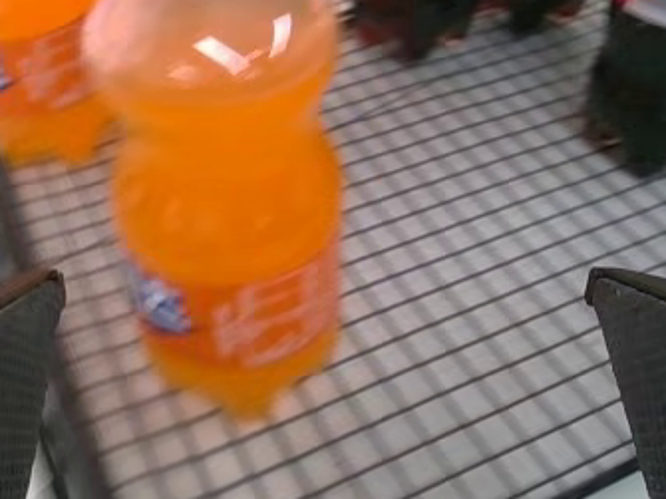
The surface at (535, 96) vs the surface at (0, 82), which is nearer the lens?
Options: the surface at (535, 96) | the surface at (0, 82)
the surface at (0, 82)
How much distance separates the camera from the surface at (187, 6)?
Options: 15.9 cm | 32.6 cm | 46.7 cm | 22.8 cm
15.9 cm
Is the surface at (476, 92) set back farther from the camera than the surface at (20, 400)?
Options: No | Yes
Yes
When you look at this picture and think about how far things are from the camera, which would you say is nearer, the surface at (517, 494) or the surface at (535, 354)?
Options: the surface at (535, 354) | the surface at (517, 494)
the surface at (517, 494)
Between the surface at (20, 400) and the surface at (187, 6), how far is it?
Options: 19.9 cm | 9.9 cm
9.9 cm
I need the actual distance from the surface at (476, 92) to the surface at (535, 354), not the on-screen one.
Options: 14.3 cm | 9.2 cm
14.3 cm
